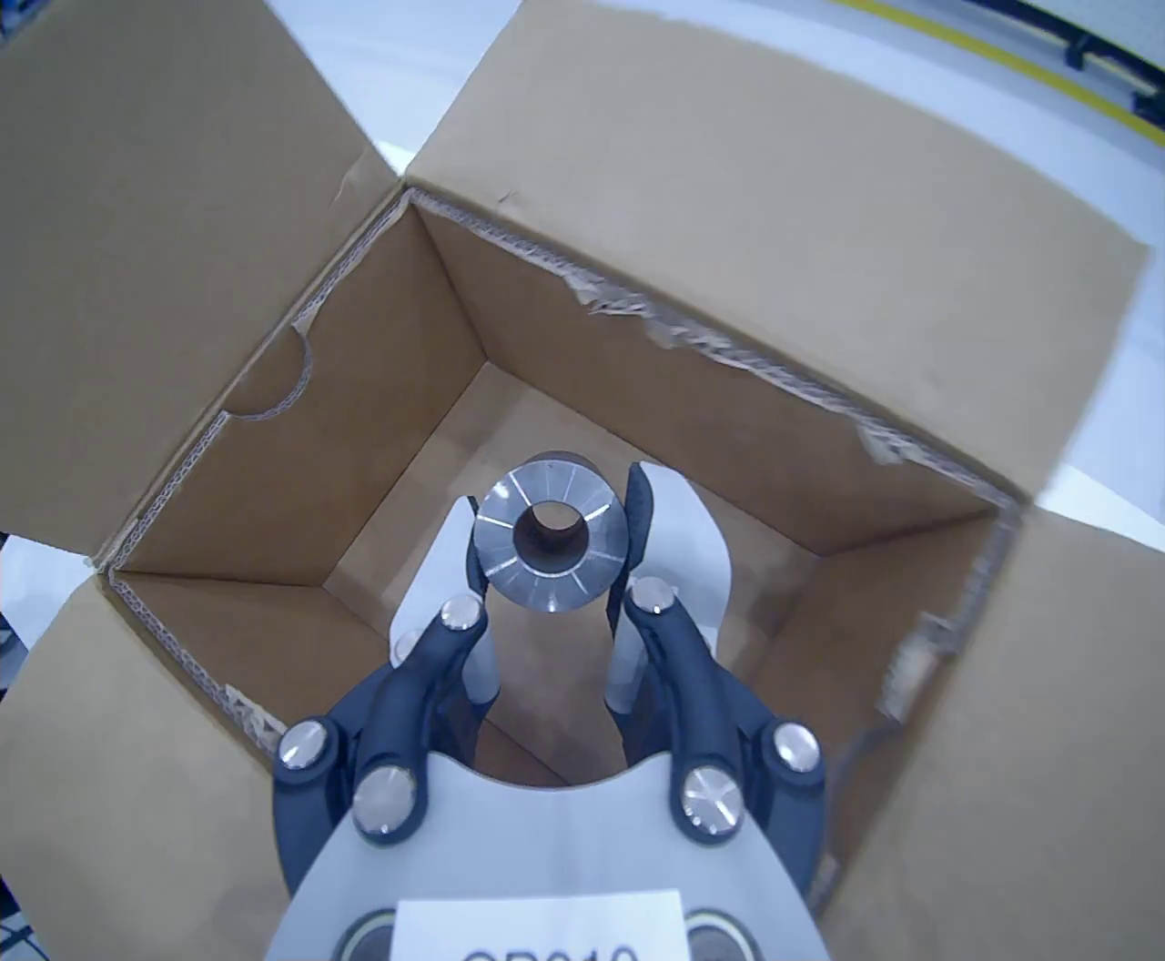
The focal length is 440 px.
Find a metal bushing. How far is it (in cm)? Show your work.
Location: (523, 555)
Opposite edges: (515, 468), (587, 602)
Span in the image = sqrt((587 - 515)^2 + (602 - 468)^2) = 152 px
Real span ≈ 3.6 cm
Distance = focal length * real span / span in the image = 440 * 3.6 / 152 = 10.4 cm
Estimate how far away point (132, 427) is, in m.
0.173
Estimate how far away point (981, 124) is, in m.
0.361
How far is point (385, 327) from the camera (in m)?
0.246
